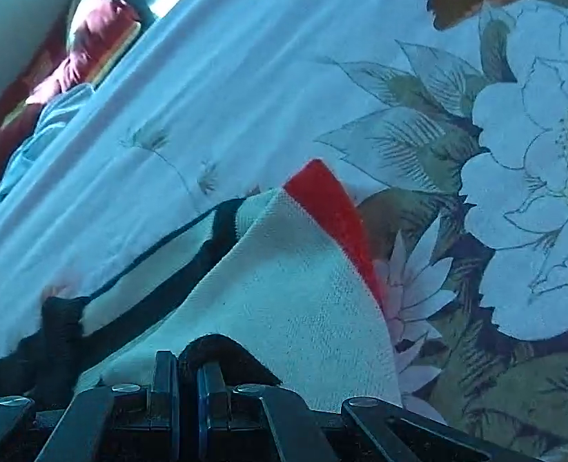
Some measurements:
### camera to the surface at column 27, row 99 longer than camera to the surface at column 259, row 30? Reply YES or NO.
YES.

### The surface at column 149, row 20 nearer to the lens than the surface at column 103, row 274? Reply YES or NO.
NO.

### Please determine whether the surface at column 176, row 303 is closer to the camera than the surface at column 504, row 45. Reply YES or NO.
NO.

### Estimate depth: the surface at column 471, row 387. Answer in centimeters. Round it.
16 cm.

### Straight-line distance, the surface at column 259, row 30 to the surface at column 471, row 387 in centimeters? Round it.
26 cm.

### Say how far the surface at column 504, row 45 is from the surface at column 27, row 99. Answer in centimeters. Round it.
154 cm.

